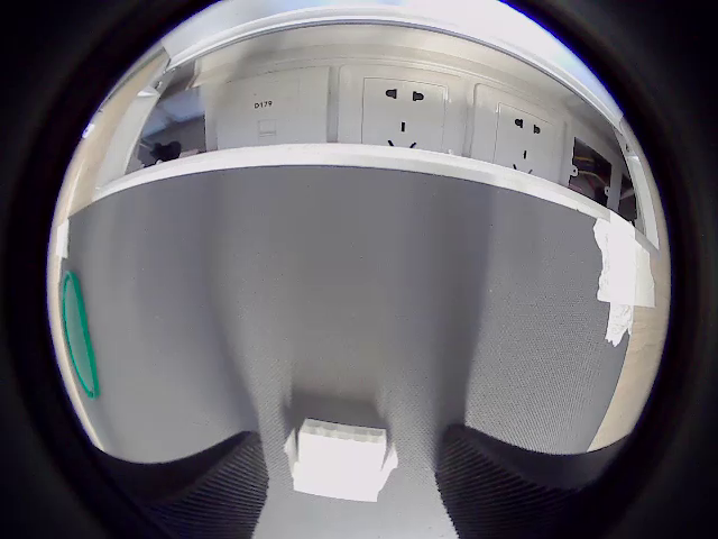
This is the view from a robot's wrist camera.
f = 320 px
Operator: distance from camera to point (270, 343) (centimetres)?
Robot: 7.7 cm
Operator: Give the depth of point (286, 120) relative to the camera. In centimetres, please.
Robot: 18.2 cm
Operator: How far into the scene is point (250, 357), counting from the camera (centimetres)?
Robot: 7.7 cm
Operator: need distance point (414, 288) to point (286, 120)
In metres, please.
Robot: 0.164 m
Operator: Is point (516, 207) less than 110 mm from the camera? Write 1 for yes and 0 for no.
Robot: 1
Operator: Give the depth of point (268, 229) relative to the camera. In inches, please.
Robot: 3.0 in
